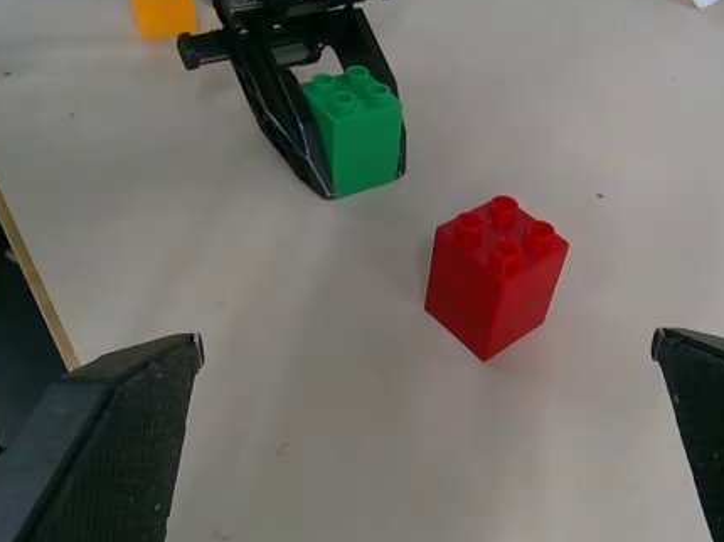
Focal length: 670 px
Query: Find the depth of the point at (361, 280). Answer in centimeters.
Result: about 24.5 cm
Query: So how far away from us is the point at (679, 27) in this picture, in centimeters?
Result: about 42.8 cm
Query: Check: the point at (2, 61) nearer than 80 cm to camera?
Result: yes
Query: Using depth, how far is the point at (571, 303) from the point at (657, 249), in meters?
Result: about 0.052 m
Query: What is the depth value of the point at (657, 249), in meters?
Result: about 0.262 m
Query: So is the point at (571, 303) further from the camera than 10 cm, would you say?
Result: yes
